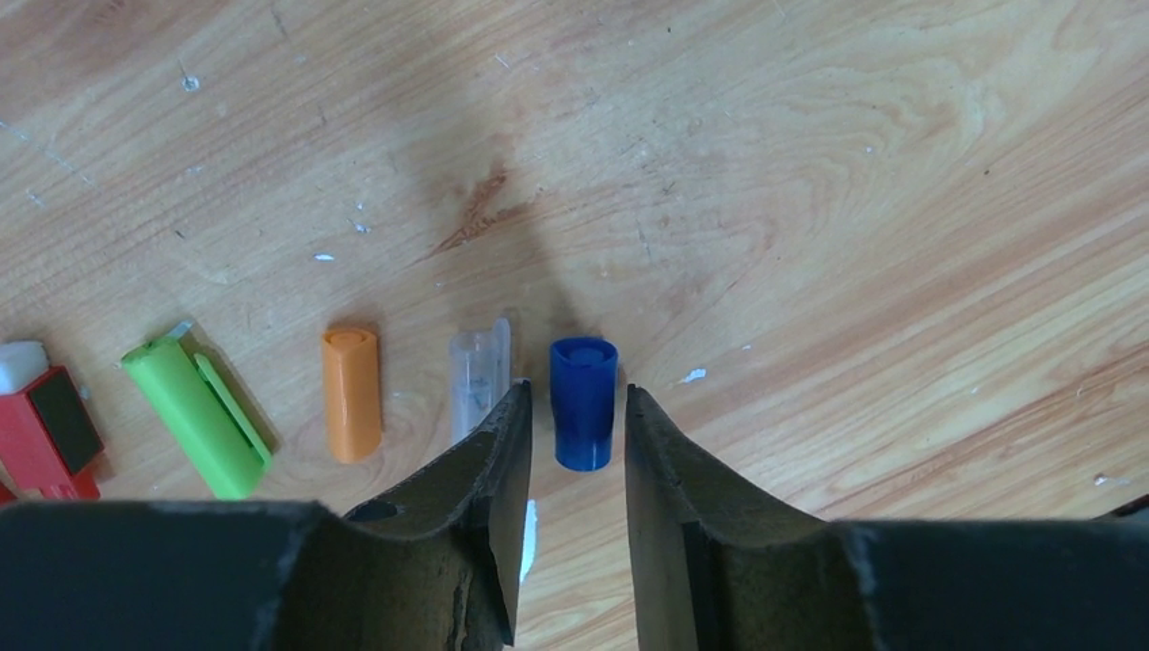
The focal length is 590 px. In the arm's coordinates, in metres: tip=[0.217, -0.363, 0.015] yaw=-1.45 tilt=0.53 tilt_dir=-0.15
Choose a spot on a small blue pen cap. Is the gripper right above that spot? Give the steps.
Small blue pen cap: pixel (584, 356)
Spot straight below the gripper: (579, 399)
Gap right in the picture ≈ 0.000 m
Gap up in the picture ≈ 0.015 m
Picture right, in the arm's axes = (cos(yaw), sin(yaw)) = (cos(-1.45), sin(-1.45)) = (0.121, -0.993)
Picture up, in the arm's axes = (-sin(yaw), cos(yaw)) = (0.993, 0.121)
Move = gap right × picture right + gap up × picture up = 0.000 × (0.121, -0.993) + 0.015 × (0.993, 0.121) = (0.015, 0.002) m
New position = tip + move = (0.217, -0.363) + (0.015, 0.002) = (0.232, -0.361) m
Distance to move = √(0.015² + 0.002²) = 0.015 m
Lined up (within 0.02 m)? 0.015 < 0.02, so yes
